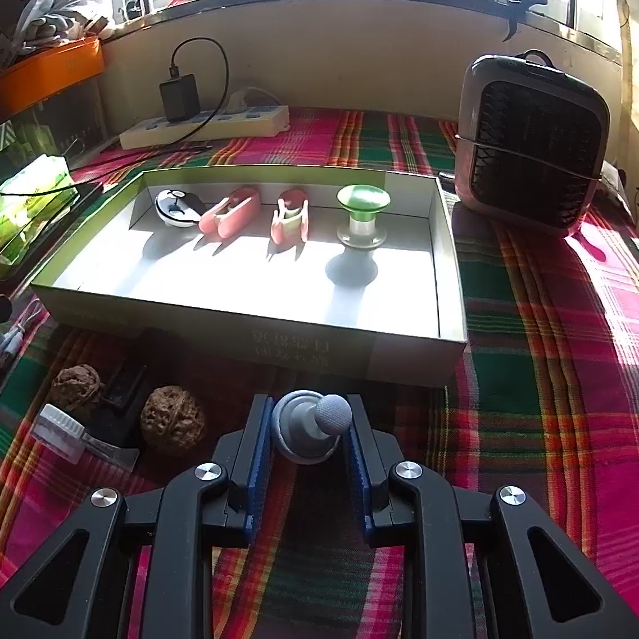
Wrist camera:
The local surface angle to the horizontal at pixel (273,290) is 0°.
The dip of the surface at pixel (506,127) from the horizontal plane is 85°.
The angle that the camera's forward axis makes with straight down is 41°.
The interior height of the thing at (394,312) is 35 mm.
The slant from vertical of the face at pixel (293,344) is 1°.
